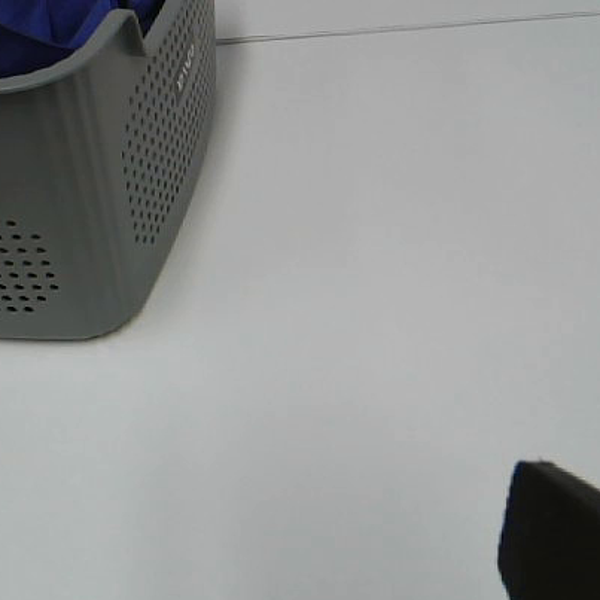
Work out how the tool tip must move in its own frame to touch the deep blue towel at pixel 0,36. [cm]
The fingertips need to go 13.4 cm left, 7.7 cm up and 42.2 cm forward.
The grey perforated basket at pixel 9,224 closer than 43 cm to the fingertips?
Yep.
